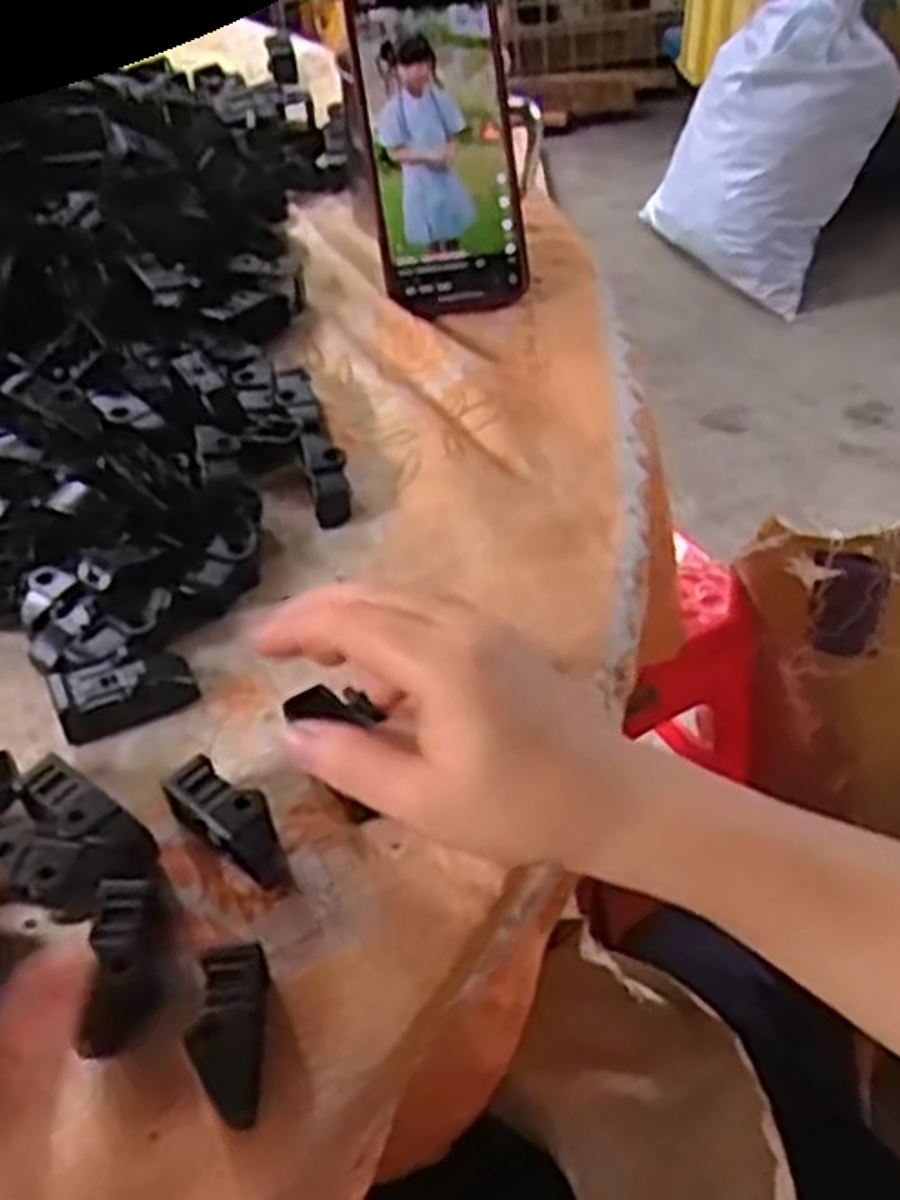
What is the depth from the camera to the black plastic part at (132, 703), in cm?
41.8
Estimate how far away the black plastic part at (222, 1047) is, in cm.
33.0
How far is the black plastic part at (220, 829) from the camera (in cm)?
37.5
